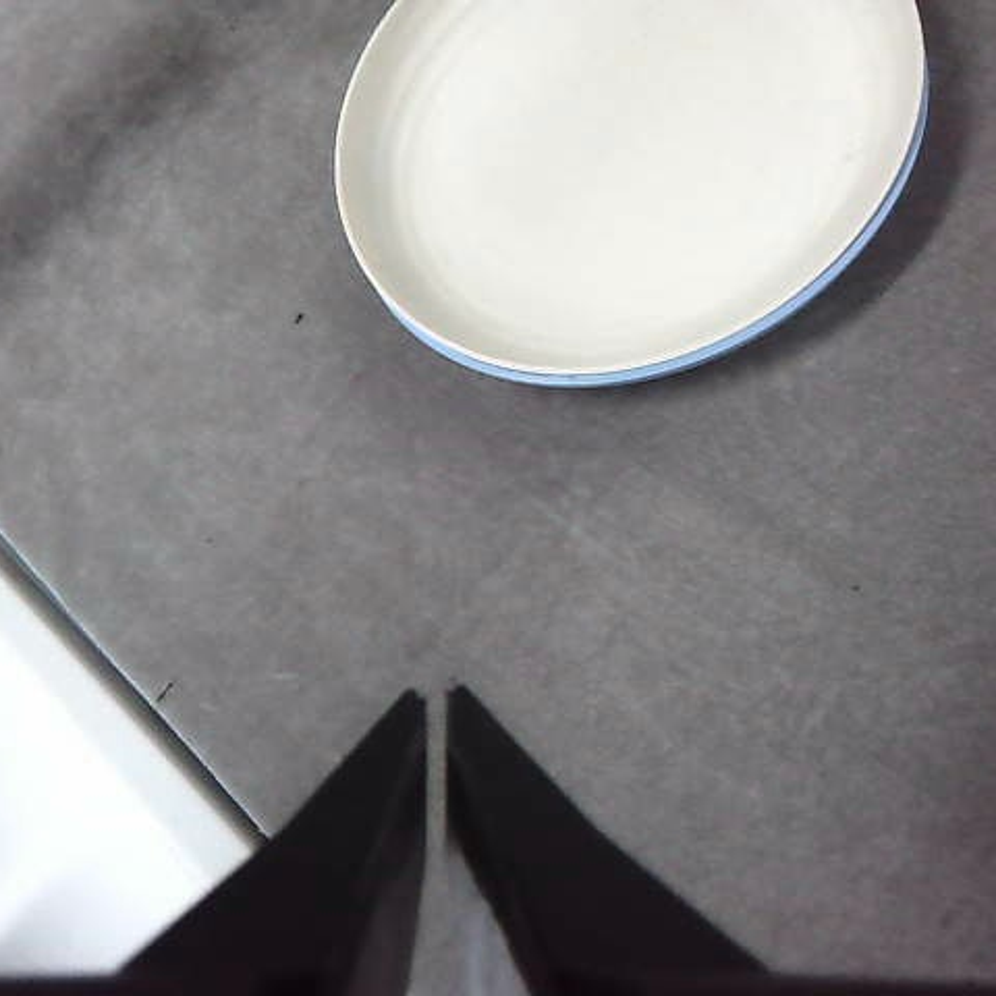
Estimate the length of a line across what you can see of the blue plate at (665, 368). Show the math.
Real size ≈ 19.7 cm
Edges: (335, 194), (901, 194)
Apparent size = 901 - 335 = 566 px
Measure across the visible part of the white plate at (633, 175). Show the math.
Real size ≈ 19.6 cm
Edges: (337, 194), (901, 194)
Apparent size = 901 - 337 = 564 px
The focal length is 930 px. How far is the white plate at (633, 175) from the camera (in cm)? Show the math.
Distance from the camera = focal length × real size / apparent size = 930 × 19.6 / 564 = 32.3 cm
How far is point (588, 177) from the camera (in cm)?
35.1
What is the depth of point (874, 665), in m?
0.266
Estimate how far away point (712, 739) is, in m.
0.276
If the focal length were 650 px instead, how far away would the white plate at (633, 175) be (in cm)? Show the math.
Distance from the camera = focal length × real size / apparent size = 650 × 19.6 / 564 = 22.6 cm
